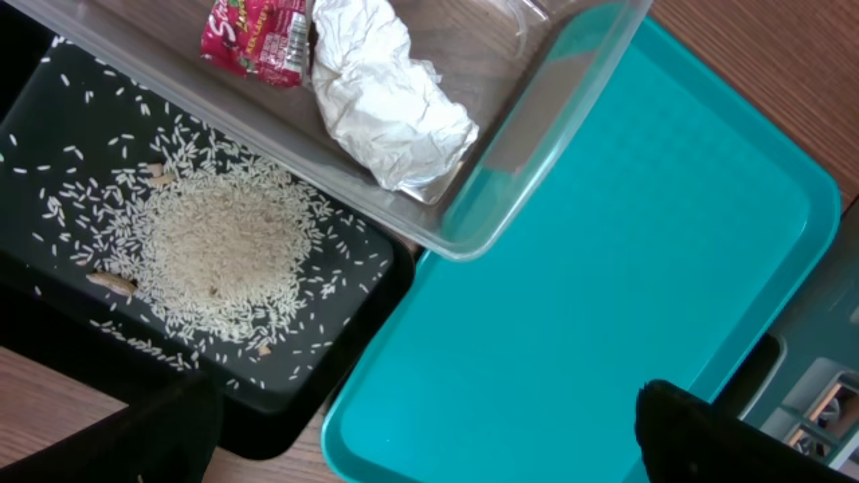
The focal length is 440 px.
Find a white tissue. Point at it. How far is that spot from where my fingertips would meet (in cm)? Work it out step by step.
Where the fingertips would meet: pixel (427, 397), depth ≈ 9.5 cm
White tissue: pixel (395, 122), depth ≈ 25.5 cm
Ahead = object depth - fingertip depth = 25.5 - 9.5 = 16.0 cm
Right of the fingertips ≈ -2.0 cm
Down from the fingertips ≈ -10.4 cm
Distance = sqrt(ahead^2 + right^2 + down^2) = sqrt(16.0^2 + (-2.0)^2 + (-10.4)^2) = 19.2 cm
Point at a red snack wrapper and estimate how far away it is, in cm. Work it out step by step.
Position in the image: (255, 34)
Edge pixels: (201, 43), (306, 43)
Size in pixels = 306 - 201 = 105 px
Real size ≈ 5.9 cm
Depth = focal length * real size / size in pixels = 440 * 5.9 / 105 = 24.7 cm
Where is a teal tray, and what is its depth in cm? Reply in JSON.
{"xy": [631, 287], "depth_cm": 36.5}
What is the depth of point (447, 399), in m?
0.36
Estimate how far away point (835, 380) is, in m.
0.33
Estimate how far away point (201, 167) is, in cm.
28.3
